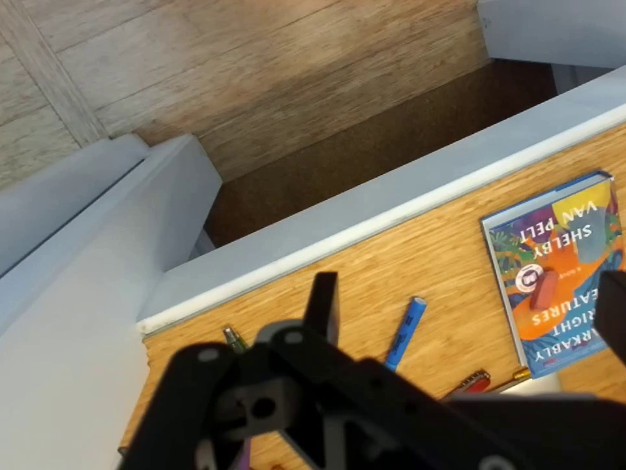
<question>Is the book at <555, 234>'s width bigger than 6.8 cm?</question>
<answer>Yep.</answer>
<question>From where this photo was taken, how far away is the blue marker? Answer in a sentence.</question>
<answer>I'd estimate 58.9 cm.</answer>
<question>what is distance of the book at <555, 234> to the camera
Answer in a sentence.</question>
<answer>Its depth is about 56.1 cm.</answer>
